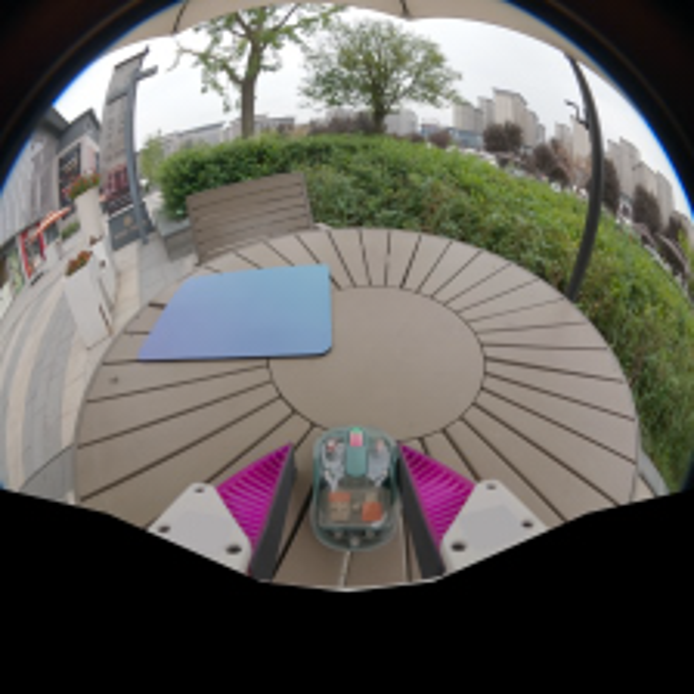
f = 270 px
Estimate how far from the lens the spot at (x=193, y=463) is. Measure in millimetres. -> 187 millimetres
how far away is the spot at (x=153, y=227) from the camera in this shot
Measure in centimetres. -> 351.3 centimetres
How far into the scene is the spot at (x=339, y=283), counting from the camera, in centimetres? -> 39.9 centimetres
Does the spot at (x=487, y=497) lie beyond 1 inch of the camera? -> yes
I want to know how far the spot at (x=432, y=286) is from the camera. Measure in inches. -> 15.5 inches
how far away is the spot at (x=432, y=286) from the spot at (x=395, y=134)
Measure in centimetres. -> 557.2 centimetres
